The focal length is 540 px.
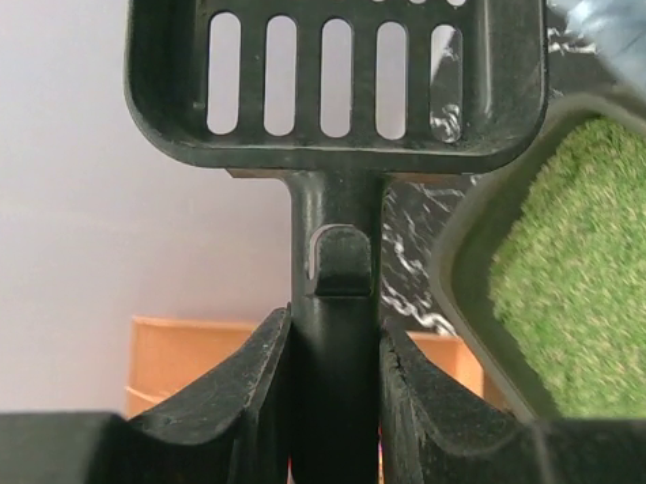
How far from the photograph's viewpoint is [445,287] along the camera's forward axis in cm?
48.5

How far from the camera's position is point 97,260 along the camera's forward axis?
611 mm

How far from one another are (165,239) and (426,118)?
1.761 ft

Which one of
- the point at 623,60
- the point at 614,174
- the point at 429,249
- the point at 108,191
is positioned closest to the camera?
the point at 623,60

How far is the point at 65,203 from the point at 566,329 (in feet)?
1.680

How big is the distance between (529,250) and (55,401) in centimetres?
59.6

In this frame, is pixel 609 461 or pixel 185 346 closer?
pixel 609 461

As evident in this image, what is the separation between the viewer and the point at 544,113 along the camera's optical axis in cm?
12.7

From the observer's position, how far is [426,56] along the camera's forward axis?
150 mm

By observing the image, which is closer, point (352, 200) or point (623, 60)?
point (352, 200)

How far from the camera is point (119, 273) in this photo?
0.632 meters

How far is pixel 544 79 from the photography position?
12.7cm

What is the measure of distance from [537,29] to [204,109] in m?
0.087

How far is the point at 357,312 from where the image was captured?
0.396 ft

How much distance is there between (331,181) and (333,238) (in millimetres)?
16

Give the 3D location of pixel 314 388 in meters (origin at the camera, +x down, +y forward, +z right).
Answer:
(0.033, 0.120, -0.002)

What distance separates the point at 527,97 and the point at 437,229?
1.671 ft

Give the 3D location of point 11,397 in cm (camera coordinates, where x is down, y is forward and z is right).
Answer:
(18.7, 64.1, -37.4)

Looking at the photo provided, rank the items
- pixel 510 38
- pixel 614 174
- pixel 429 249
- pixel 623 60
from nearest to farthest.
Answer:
1. pixel 510 38
2. pixel 623 60
3. pixel 614 174
4. pixel 429 249

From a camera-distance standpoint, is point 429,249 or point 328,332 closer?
point 328,332

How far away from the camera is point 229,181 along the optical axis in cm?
64.0

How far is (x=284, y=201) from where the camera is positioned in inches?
27.15

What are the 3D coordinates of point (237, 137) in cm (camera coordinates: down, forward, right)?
(-2.7, 14.0, -2.2)
